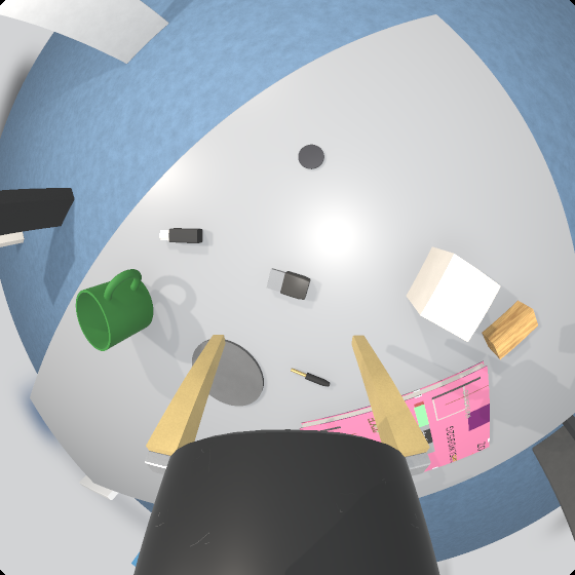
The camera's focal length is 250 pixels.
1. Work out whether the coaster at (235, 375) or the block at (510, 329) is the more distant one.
the coaster
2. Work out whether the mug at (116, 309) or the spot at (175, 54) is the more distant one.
the spot at (175, 54)
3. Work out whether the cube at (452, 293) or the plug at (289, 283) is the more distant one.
the plug
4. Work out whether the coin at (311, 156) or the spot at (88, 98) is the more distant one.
the spot at (88, 98)
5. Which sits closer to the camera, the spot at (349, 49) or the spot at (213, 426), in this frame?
the spot at (349, 49)
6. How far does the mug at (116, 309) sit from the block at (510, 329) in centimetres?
41.2 cm
